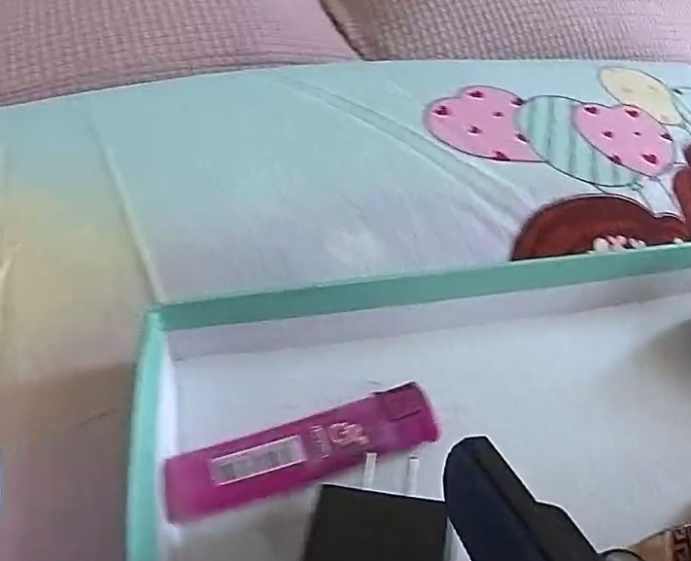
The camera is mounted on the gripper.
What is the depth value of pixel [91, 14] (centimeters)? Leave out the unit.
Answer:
34.4
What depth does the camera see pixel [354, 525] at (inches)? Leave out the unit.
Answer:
5.5
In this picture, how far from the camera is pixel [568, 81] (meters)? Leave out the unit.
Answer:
0.317
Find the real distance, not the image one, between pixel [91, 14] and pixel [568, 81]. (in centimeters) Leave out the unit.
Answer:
30.4
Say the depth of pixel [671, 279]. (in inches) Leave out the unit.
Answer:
8.4
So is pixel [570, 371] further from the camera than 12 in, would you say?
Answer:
nope
